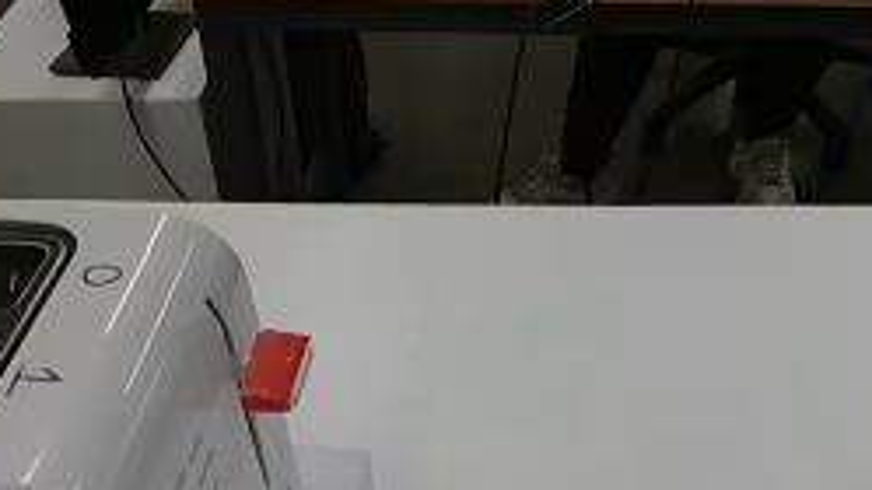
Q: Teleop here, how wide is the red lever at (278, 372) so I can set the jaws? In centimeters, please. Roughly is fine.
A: 2 cm.
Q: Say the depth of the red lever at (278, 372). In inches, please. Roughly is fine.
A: 15 in.
